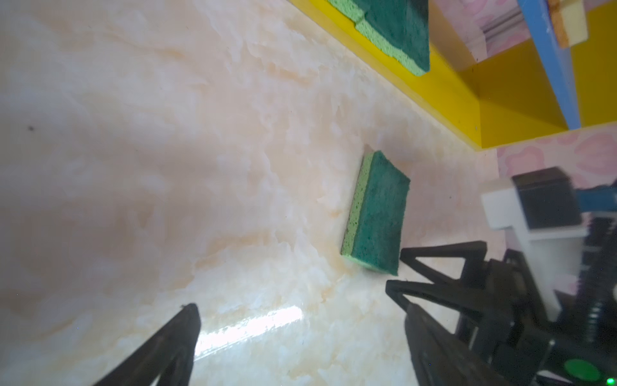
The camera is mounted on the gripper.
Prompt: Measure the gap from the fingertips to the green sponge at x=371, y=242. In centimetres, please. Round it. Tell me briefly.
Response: About 15 cm.

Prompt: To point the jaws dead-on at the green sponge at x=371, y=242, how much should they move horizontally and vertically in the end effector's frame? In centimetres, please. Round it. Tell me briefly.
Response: It's 8 cm right and 5 cm down.

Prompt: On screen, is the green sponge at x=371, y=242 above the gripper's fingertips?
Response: Yes.

